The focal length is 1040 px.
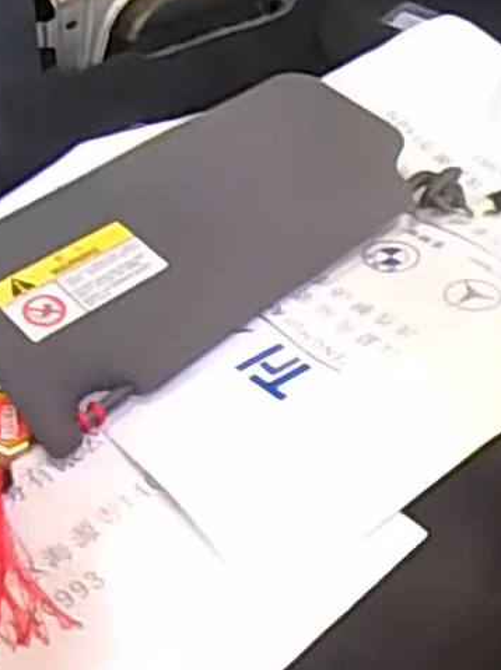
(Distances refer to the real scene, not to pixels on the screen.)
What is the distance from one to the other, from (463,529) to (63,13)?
56.6 cm

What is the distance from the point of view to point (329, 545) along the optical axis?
2.044ft

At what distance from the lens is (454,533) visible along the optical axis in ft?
2.05

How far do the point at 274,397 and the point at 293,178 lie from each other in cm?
22.8

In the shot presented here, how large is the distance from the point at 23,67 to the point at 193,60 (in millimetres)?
174

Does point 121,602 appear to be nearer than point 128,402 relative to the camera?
Yes

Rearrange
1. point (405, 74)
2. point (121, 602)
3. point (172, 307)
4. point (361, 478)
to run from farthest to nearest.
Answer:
point (405, 74), point (172, 307), point (361, 478), point (121, 602)

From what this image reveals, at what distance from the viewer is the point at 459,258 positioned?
2.728ft

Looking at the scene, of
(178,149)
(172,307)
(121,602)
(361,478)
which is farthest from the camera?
(178,149)

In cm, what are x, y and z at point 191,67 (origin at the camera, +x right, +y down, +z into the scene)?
(-5.3, -23.7, 91.9)

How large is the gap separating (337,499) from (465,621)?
0.11 metres

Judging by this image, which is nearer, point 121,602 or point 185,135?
point 121,602

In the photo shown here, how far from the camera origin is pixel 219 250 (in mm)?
796

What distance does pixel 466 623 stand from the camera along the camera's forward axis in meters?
0.58

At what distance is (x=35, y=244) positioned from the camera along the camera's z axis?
0.76 metres

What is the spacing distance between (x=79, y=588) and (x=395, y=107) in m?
0.58

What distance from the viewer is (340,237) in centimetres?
85.1

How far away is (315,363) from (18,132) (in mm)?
303

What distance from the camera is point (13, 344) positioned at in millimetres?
704

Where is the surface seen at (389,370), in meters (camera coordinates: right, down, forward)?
(0.096, 0.024, 0.725)

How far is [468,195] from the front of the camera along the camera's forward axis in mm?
902

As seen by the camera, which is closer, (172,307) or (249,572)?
(249,572)

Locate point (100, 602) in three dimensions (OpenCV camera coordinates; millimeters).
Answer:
(-86, 151, 594)
